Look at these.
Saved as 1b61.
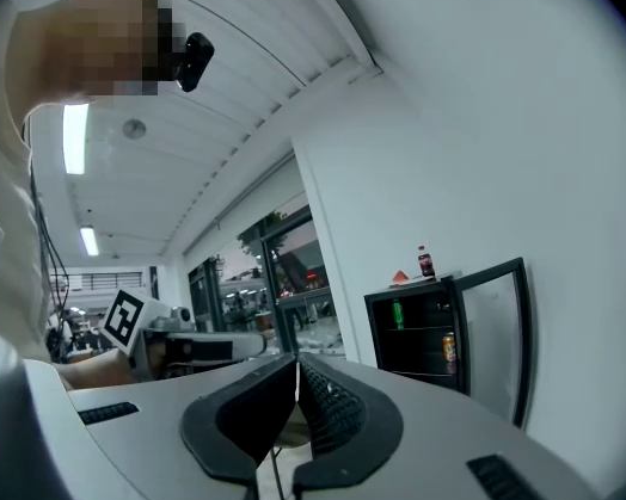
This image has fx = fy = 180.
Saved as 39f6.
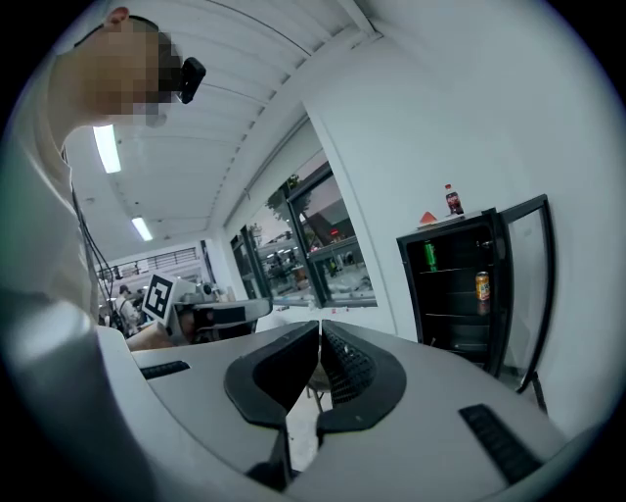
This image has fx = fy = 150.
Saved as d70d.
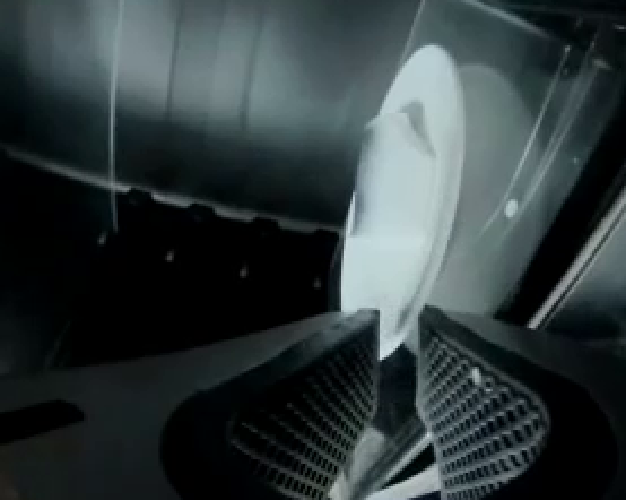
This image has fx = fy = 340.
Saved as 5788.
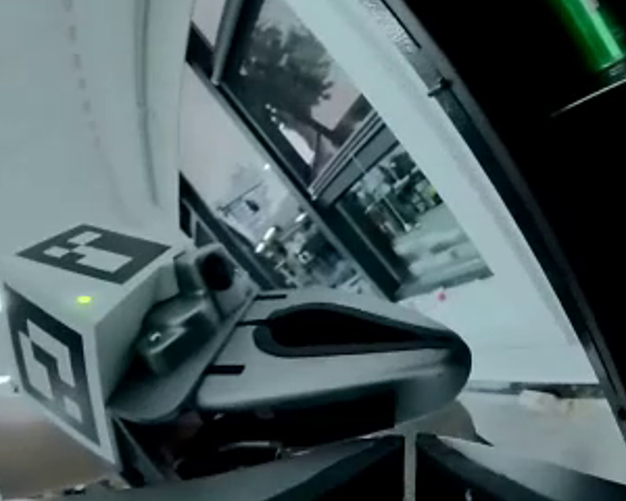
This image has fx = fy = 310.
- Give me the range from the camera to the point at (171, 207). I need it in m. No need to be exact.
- Approx. 3.4 meters
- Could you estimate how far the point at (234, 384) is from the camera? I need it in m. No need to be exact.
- Approx. 0.1 meters
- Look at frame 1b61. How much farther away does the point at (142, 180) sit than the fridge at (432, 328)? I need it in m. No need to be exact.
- Approx. 1.0 meters
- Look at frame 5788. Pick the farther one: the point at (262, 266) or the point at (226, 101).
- The point at (262, 266)
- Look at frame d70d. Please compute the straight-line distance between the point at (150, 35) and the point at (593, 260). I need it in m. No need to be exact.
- Approx. 0.4 meters
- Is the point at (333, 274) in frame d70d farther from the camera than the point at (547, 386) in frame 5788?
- No
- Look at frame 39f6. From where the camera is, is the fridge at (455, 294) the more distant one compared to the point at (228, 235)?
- No
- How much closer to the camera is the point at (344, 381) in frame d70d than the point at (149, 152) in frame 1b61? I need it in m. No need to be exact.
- 1.3 meters
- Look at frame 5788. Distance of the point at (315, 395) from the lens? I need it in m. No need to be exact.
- Approx. 0.1 meters
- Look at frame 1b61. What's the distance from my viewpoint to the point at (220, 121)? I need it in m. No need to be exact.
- Approx. 1.6 meters
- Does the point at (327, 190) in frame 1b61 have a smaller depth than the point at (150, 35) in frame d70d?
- No
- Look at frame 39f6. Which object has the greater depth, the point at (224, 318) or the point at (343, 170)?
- The point at (343, 170)
